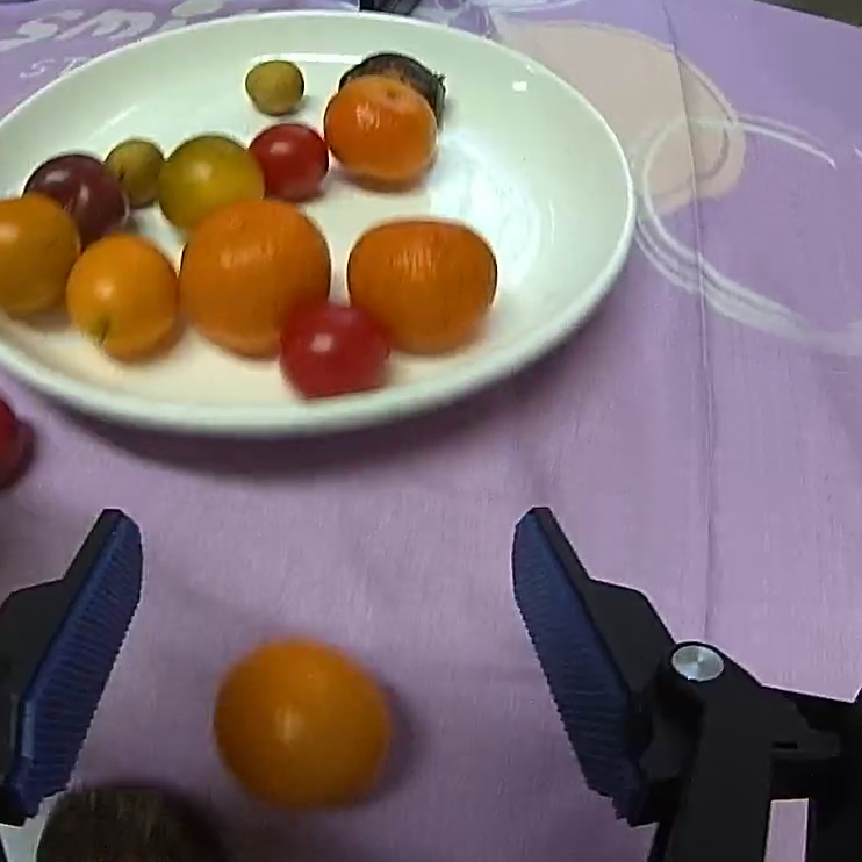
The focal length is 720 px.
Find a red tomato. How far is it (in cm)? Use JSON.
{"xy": [335, 351], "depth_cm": 18.7}
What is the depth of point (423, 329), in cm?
19.9
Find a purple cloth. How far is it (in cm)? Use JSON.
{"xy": [850, 419], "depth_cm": 18.9}
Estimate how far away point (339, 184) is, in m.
0.279
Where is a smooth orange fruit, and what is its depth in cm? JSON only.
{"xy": [302, 724], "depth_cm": 12.3}
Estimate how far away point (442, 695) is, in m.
0.154
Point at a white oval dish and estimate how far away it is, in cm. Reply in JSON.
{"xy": [529, 163], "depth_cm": 27.4}
